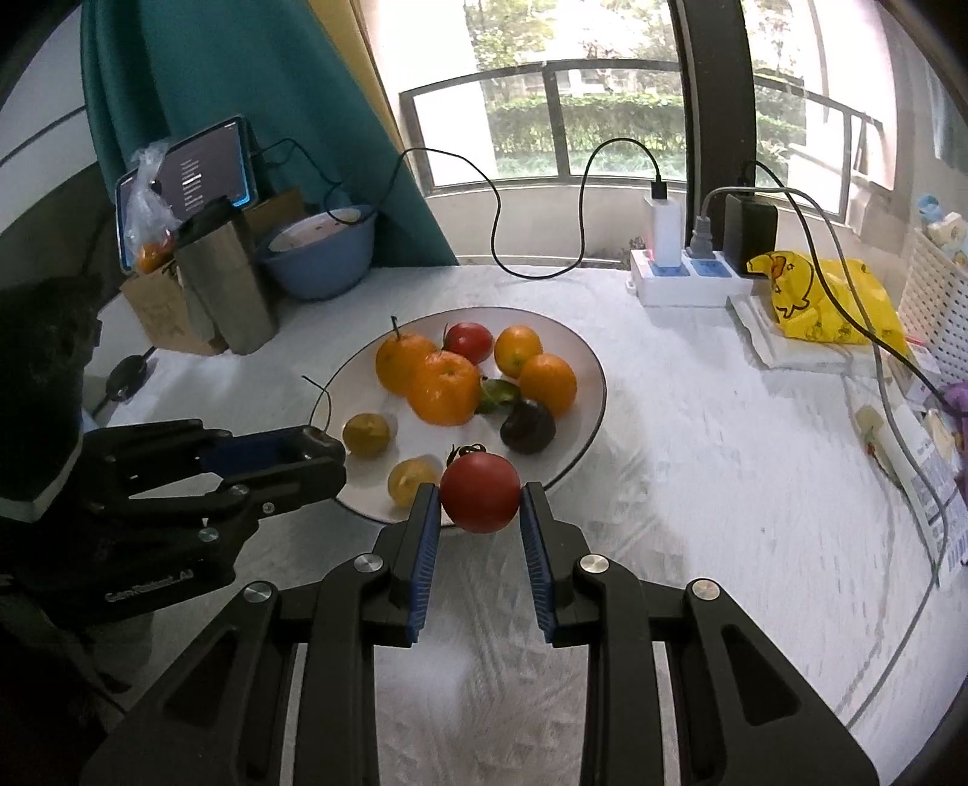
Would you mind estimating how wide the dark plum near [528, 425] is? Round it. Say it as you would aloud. Three centimetres
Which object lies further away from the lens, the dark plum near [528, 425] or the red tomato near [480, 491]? The dark plum
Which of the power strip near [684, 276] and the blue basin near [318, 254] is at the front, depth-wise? The power strip
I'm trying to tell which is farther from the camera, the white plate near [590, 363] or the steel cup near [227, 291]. The steel cup
